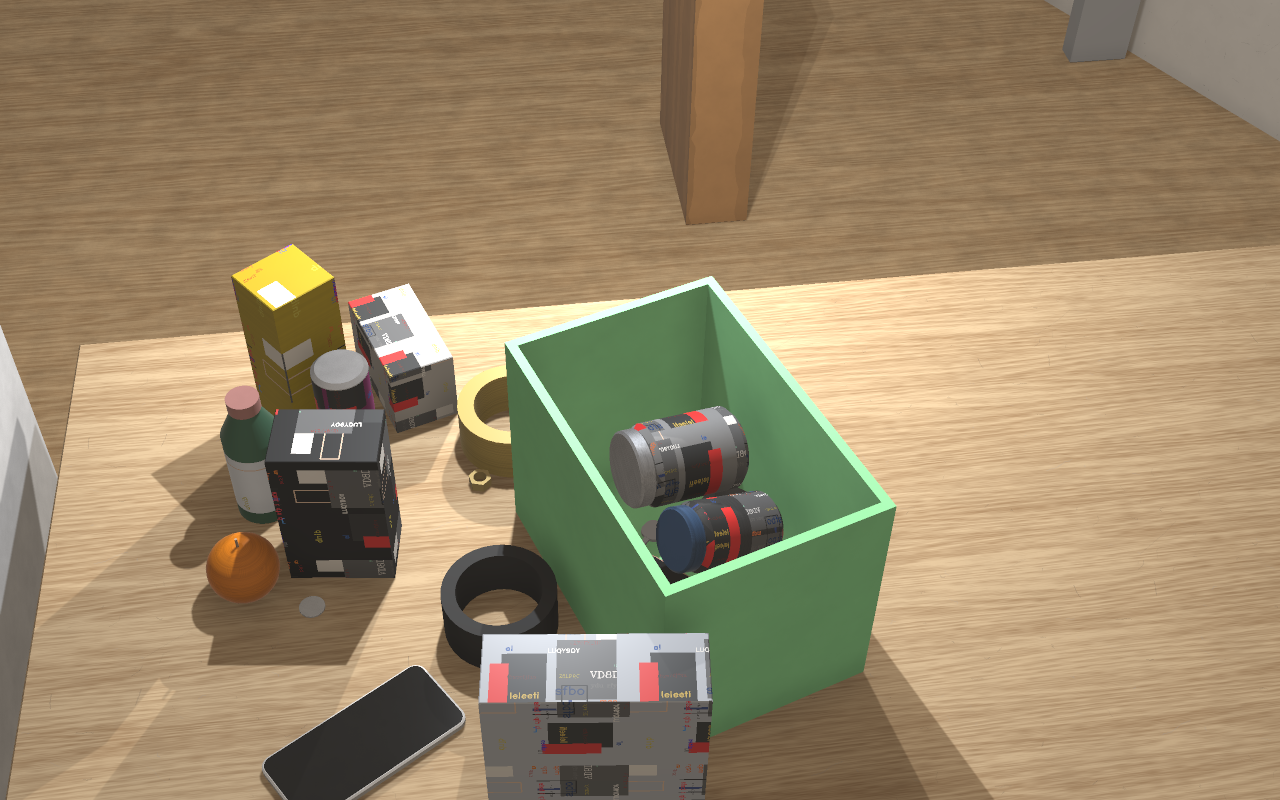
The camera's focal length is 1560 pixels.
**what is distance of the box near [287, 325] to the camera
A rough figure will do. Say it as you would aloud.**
one hundred forty centimetres

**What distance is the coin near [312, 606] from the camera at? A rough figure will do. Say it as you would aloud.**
one hundred thirty-nine centimetres

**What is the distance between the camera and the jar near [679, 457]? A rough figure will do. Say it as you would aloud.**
one hundred thirty-one centimetres

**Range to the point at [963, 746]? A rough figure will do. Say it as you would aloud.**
one hundred thirty centimetres

